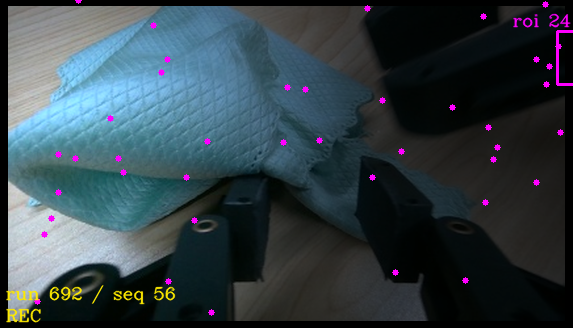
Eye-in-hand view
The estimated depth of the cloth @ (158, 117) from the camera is 6.3 cm.
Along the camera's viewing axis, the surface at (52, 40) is 14.7 cm out.
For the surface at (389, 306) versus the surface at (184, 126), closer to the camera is the surface at (184, 126).
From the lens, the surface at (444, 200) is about 10.8 cm away.
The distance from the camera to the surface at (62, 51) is 14.4 cm.
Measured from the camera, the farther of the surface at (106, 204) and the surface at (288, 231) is the surface at (288, 231).
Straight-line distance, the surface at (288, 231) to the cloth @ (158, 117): 6.6 cm.
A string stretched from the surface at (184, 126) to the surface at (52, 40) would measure 13.9 cm.
